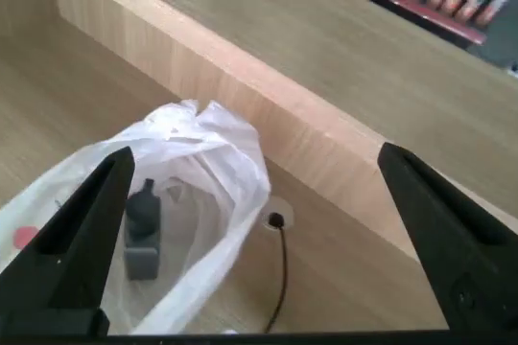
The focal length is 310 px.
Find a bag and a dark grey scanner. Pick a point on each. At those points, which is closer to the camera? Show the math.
Bag: at (198, 154), depth ≈ 37.2 cm
Dark grey scanner: at (142, 206), depth ≈ 29.4 cm
Compare the depths: 29.4 < 37.2
Answer: dark grey scanner
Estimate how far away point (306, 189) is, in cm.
49.7
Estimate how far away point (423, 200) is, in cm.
9.3
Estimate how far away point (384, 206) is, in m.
0.441
